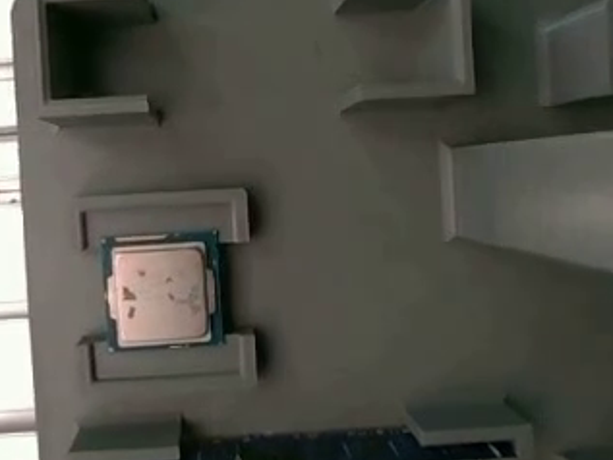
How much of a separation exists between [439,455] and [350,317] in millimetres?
51

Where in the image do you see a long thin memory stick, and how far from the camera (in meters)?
(350, 449), 0.255 meters

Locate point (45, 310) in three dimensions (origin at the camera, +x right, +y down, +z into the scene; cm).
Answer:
(-8.8, 2.7, 25.1)

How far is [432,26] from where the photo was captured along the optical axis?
24.0 centimetres

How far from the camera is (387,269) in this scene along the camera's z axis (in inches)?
10.44

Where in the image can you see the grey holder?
(379, 296)

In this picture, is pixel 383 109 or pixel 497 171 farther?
pixel 383 109

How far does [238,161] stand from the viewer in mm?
255

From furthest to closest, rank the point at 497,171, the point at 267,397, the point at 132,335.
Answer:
the point at 267,397 > the point at 132,335 > the point at 497,171

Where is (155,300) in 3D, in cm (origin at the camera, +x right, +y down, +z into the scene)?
(-4.8, 2.3, 24.2)

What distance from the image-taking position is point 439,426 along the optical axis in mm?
252

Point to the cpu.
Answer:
(159, 292)

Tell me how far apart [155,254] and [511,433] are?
0.125 metres

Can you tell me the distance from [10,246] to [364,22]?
0.143 metres

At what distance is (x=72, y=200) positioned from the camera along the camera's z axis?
23.9cm

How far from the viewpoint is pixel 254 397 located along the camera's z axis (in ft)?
0.863

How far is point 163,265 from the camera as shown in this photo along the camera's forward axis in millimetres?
242

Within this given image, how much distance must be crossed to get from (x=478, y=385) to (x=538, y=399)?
0.072 ft

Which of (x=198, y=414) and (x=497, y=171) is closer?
(x=497, y=171)

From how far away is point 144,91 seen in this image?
0.249 m
